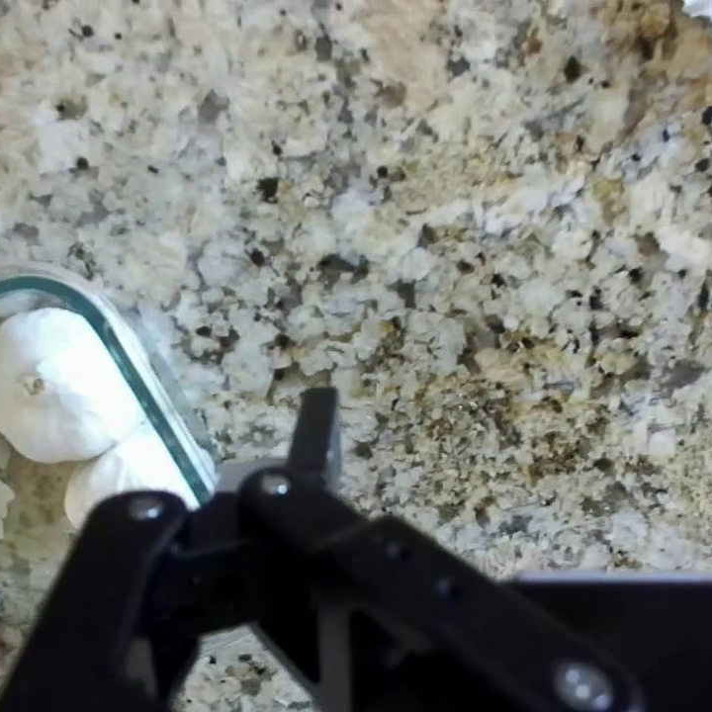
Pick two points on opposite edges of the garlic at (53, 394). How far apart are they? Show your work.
Actual span ~ 6.2 cm
Endpoints: (5, 321), (95, 456)
Span in pixels = sqrt((95 - 5)**2 + (456 - 321)**2) = 162 px
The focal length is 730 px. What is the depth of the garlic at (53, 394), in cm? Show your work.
Depth = focal length * actual span / span in pixels = 730 * 6.2 / 162 = 27.9 cm
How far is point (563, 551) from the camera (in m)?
0.353
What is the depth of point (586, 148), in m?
0.291
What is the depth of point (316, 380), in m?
0.319
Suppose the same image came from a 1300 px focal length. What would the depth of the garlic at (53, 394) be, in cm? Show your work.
Depth = focal length * actual span / span in pixels = 1300 * 6.2 / 162 = 49.8 cm
